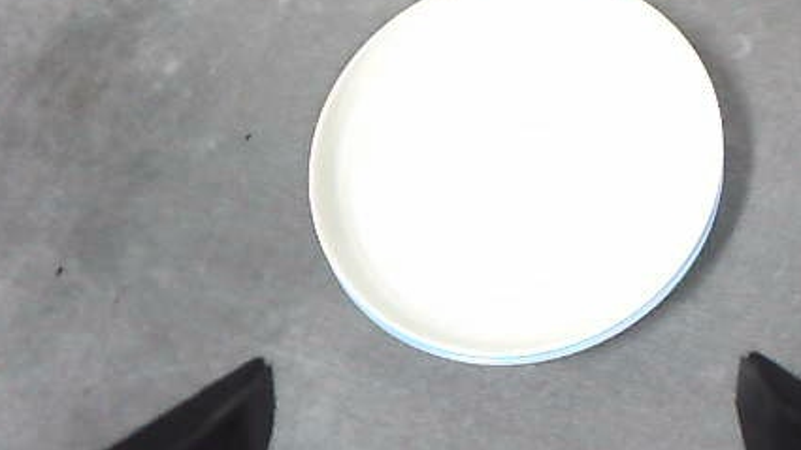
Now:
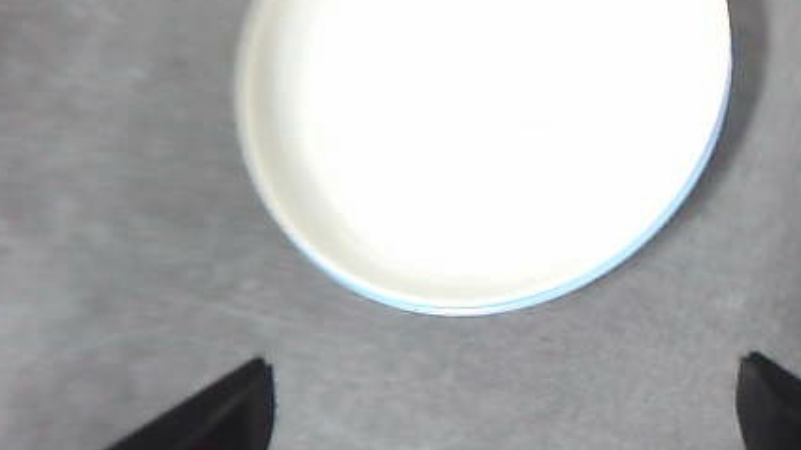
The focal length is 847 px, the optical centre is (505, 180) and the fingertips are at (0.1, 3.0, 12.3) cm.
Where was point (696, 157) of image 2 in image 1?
[693, 241]
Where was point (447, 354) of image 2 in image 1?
[468, 402]
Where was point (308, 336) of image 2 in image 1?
[346, 378]
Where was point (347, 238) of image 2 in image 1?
[389, 294]
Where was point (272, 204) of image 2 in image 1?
[326, 253]
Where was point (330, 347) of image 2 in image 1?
[366, 389]
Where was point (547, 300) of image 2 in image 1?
[559, 357]
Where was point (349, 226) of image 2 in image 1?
[392, 286]
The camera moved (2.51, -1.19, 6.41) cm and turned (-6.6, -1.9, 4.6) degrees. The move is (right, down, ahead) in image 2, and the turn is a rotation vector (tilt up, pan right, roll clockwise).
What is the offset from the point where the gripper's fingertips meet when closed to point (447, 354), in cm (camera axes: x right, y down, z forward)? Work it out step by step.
Same point in image 1: (468, 402)
Lens distortion: small
With the camera's turn undone = (468, 402) rotated by (6.6, 1.9, -4.6) degrees = (510, 301)
Shift in x = 510 - 447 = 63 px
Pixels from centre = 510 - 505 = 5 px
Depth = (focal length * move right - pixels from centre * move ahead) / shift = (847 * 2.51 - 5 * 6.41) / 63 = (2125.97 - 32.05) / 63 = 2093.92 / 63 = 33.2 cm
Right of the camera = (x - centre x) * depth / focal length = (447 - 505) * 33.2 / 847 = -2.3 cm
Down from the camera = (y - centre y) * depth / focal length = (354 - 180) * 33.2 / 847 = 6.8 cm
Offset = (right, down, depth) - fingertips = (-2.3, 6.8, 33.2) - (0.1, 3.0, 12.3) = (-2.4, 3.8, 20.9) cm
Between the fingers? no
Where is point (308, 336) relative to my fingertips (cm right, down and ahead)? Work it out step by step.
Same point in image 1: (346, 378)
Lens distortion: small
With the camera's turn undone = (346, 378) rotated by (6.6, 1.9, -4.6) degrees = (390, 287)
Shift in x = 390 - 308 = 82 px
Pixels from centre = 390 - 505 = -115 px
Depth = (focal length * move right - pixels from centre * move ahead) / shift = (847 * 2.51 - (-115) * 6.41) / 82 = (2125.97 - (-737.15)) / 82 = 2863.12 / 82 = 34.9 cm
Right of the camera = (x - centre x) * depth / focal length = (308 - 505) * 34.9 / 847 = -8.1 cm
Down from the camera = (y - centre y) * depth / focal length = (336 - 180) * 34.9 / 847 = 6.4 cm
Offset = (right, down, depth) - fingertips = (-8.1, 6.4, 34.9) - (0.1, 3.0, 12.3) = (-8.2, 3.4, 22.6) cm
Between the fingers? no
